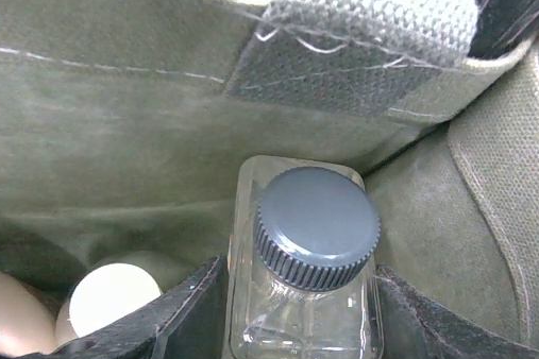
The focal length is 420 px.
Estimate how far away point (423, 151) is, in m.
0.137
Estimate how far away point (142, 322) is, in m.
0.091
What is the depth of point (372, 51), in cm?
9.3
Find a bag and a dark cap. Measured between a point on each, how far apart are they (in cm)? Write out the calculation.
Bag: pixel (130, 84), depth ≈ 10.5 cm
Dark cap: pixel (317, 222), depth ≈ 11.7 cm
Offset in the image plane ≈ 5.9 cm
Depth offset = 11.7 − 10.5 = 1.2 cm
Total distance = √(offset in the image plane² + depth offset²) = √(5.9² + 1.2²) = 6.0 cm
